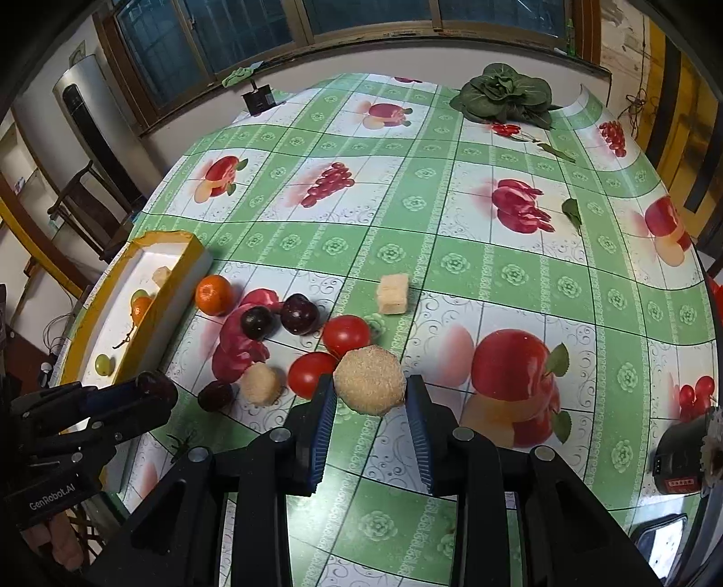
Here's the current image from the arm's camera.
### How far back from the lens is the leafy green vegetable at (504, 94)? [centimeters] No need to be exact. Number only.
29

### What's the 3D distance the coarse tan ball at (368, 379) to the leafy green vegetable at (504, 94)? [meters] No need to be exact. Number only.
0.45

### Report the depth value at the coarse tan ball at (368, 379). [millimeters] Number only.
114

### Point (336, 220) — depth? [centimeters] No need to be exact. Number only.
26

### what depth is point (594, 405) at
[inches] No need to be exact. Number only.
5

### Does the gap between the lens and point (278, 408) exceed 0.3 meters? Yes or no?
no

